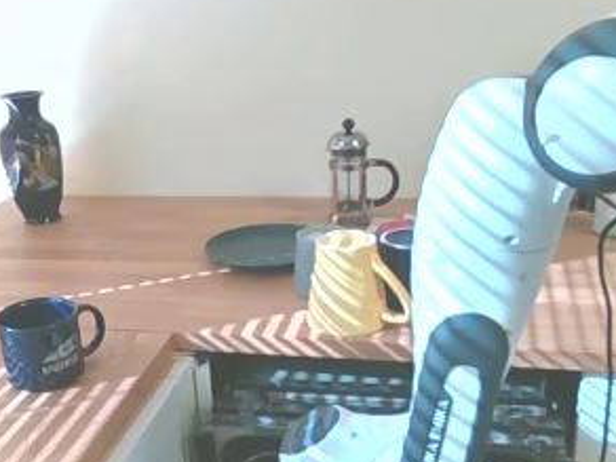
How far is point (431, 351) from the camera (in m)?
0.634
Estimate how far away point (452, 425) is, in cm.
64.3
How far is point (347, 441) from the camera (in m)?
0.776
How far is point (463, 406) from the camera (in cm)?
63.7
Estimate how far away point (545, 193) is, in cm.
59.9
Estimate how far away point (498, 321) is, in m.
0.627
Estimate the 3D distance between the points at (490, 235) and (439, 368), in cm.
10.6
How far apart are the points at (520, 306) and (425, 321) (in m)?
0.071
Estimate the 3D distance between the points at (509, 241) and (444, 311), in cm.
7.0
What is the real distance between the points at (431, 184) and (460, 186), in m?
0.031
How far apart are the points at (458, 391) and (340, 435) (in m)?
0.167
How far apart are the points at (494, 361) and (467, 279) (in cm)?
6.5
